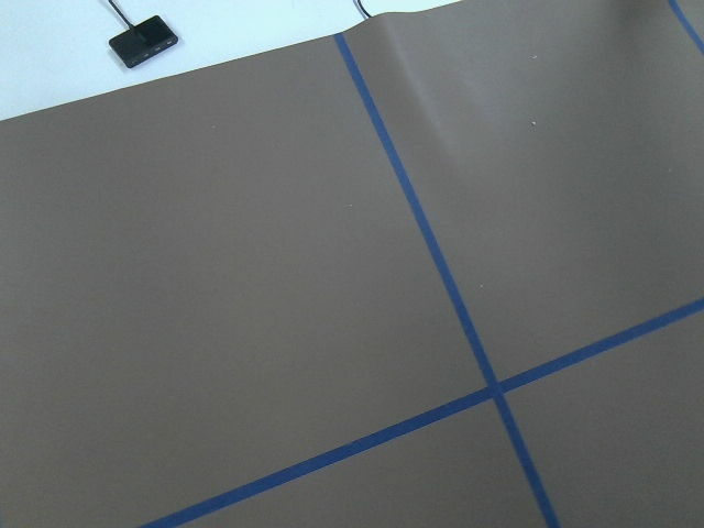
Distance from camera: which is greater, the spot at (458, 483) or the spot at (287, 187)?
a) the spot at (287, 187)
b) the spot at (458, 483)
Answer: a)
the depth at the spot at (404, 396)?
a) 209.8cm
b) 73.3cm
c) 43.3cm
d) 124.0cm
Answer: c)
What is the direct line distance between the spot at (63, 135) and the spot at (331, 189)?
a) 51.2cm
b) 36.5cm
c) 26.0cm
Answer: c)
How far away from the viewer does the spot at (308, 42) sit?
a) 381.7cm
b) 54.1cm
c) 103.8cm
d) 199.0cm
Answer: b)
